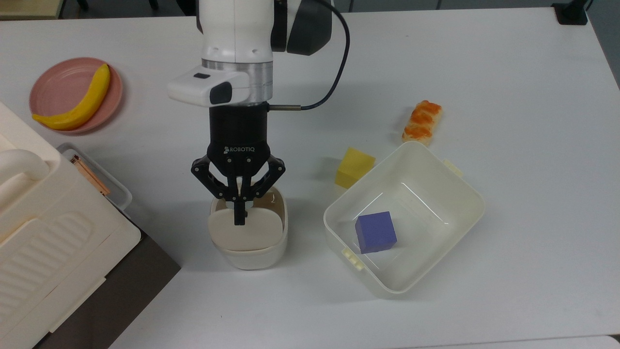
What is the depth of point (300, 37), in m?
0.584
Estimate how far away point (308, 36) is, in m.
0.582
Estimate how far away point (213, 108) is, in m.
0.538
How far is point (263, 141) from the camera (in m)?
0.574
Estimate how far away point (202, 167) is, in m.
0.575
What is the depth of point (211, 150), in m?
0.566
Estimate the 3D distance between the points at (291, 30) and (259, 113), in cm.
12.7
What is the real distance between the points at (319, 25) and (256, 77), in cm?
12.8
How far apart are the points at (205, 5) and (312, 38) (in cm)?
15.4
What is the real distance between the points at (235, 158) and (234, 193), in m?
0.050
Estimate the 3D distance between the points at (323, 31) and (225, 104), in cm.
16.6
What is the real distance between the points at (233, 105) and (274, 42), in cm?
10.8
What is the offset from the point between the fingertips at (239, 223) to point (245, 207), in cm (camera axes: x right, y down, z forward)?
1.0, -2.4, -1.4
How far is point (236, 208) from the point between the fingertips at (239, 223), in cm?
3.0
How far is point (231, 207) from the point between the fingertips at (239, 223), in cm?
3.1
